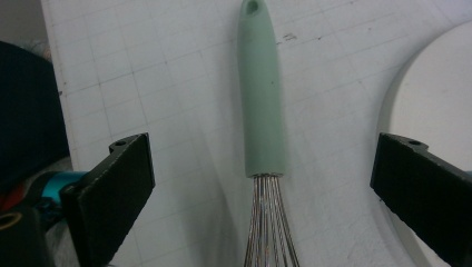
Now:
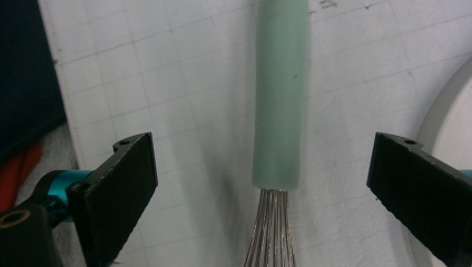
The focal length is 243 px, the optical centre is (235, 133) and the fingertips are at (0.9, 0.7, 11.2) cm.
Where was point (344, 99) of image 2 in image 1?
[314, 105]
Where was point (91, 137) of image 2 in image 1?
[91, 156]
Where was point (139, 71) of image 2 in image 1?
[138, 95]
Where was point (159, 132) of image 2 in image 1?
[157, 146]
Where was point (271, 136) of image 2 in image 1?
[258, 130]
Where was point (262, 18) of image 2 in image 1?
[241, 45]
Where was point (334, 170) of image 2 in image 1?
[315, 164]
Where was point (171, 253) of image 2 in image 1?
[170, 264]
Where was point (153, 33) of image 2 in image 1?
[150, 65]
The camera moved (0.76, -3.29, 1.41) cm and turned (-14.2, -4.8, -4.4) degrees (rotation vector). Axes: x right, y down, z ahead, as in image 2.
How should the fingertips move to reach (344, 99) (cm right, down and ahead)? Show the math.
Match in image 1: (314, 105)
Lens distortion: small
Corrected for the turn = (314, 105) rotated by (14.2, 4.8, 4.4) degrees = (347, 47)
Shift in y = 47 - 99 = -52 px
Pixels from centre = 47 - 133 = -86 px
Depth = (focal length * move down - pixels from centre * move ahead) / shift = (243 * (-3.29) - (-86) * 1.41) / (-52) = (-799.47 - (-121.26)) / (-52) = -678.21 / (-52) = 13.0 cm
Right of the camera = (x - centre x) * depth / focal length = (344 - 235) * 13.0 / 243 = 5.8 cm
Down from the camera = (y - centre y) * depth / focal length = (99 - 133) * 13.0 / 243 = -1.8 cm
Offset = (right, down, depth) - fingertips = (5.8, -1.8, 13.0) - (0.9, 0.7, 11.2) = (4.9, -2.5, 1.8) cm
Is that point where the fingertips would close? no
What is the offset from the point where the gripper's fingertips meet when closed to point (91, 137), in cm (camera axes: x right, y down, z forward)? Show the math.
Match in image 1: (91, 156)
Lens distortion: small
Corrected for the turn = (91, 156) rotated by (14.2, 4.8, 4.4) degrees = (117, 86)
Shift in y = 86 - 137 = -51 px
Pixels from centre = 86 - 133 = -47 px
Depth = (focal length * move down - pixels from centre * move ahead) / shift = (243 * (-3.29) - (-47) * 1.41) / (-51) = (-799.47 - (-66.27)) / (-51) = -733.2 / (-51) = 14.4 cm
Right of the camera = (x - centre x) * depth / focal length = (91 - 235) * 14.4 / 243 = -8.5 cm
Down from the camera = (y - centre y) * depth / focal length = (137 - 133) * 14.4 / 243 = 0.2 cm
Offset = (right, down, depth) - fingertips = (-8.5, 0.2, 14.4) - (0.9, 0.7, 11.2) = (-9.4, -0.5, 3.2) cm
Is that point where the fingertips would close? no
